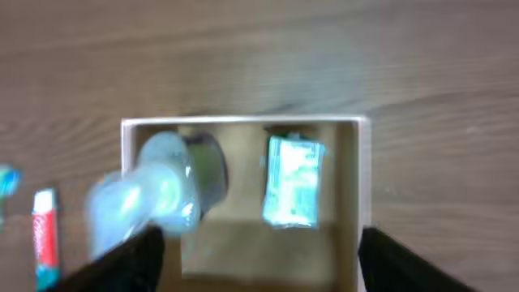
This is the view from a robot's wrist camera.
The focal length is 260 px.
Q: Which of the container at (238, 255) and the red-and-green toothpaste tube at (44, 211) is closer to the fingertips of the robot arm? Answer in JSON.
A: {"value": "container"}
